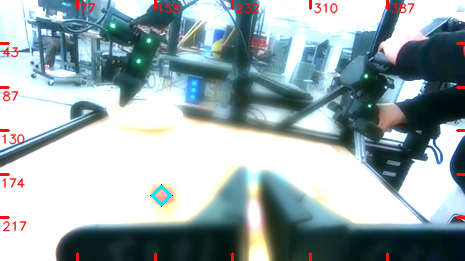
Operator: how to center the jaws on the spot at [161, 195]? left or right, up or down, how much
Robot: 0.114 m left and 0.141 m down
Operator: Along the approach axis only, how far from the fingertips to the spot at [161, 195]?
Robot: 0.185 m
